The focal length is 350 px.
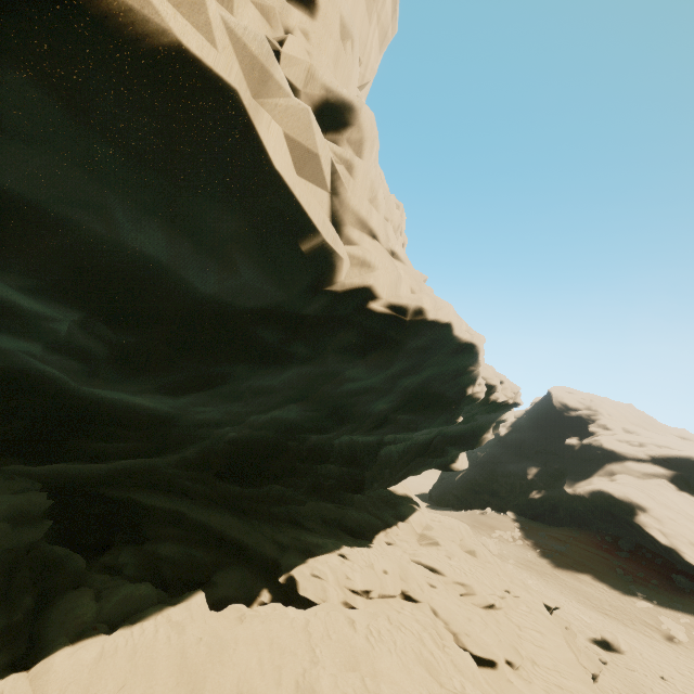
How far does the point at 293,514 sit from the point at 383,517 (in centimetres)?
528

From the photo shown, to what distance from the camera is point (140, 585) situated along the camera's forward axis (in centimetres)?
712

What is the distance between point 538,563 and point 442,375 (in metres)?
34.2

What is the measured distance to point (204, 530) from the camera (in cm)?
1202

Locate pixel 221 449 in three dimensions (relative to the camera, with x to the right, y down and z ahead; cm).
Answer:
(-438, 358, 1213)

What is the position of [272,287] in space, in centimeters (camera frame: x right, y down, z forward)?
(-113, -90, 529)

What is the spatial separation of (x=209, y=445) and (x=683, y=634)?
3384 centimetres

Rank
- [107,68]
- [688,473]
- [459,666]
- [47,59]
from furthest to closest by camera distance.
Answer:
1. [688,473]
2. [459,666]
3. [107,68]
4. [47,59]

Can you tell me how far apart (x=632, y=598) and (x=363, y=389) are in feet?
114

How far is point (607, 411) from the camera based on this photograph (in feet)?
169

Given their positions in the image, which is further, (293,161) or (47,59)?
(293,161)

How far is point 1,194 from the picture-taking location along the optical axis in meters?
3.02

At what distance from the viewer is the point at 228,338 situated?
18.6 ft

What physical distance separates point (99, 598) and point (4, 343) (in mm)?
5140

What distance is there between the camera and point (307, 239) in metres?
4.64

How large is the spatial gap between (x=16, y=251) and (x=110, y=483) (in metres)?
12.7

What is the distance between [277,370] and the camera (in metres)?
6.61

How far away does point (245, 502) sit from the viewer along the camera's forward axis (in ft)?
50.2

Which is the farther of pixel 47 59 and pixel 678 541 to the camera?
pixel 678 541

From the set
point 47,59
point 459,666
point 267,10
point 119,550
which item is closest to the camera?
point 47,59

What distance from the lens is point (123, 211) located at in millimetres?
3467

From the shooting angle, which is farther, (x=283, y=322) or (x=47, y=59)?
(x=283, y=322)

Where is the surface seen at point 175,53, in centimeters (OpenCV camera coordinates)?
(-120, -204, 242)
